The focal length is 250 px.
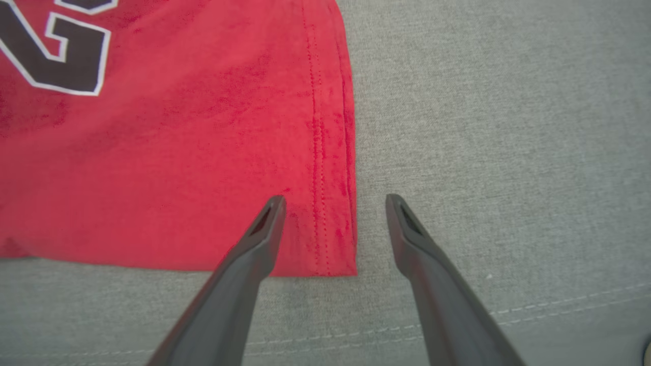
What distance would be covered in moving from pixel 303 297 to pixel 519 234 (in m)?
0.106

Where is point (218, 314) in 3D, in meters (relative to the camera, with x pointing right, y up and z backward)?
(-0.026, -0.033, -0.062)

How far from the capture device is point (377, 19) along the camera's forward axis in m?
0.159

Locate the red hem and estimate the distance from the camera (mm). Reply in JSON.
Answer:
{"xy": [178, 178], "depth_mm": 130}

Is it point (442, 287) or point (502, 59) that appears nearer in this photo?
point (442, 287)

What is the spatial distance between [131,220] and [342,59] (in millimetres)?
143

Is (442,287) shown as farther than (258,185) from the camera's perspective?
No

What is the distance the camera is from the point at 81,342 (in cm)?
12.0

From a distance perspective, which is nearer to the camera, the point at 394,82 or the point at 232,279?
the point at 232,279

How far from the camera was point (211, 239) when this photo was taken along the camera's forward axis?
4.84 inches

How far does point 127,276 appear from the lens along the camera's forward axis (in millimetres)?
123

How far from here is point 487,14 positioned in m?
0.157

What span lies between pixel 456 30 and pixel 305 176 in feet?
0.434

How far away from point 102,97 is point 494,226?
220mm

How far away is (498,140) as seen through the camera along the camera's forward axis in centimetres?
12.9

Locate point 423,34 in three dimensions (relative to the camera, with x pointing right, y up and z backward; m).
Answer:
(0.060, 0.091, -0.153)

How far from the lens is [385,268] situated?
0.382 ft

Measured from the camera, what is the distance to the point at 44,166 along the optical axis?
13.2 centimetres
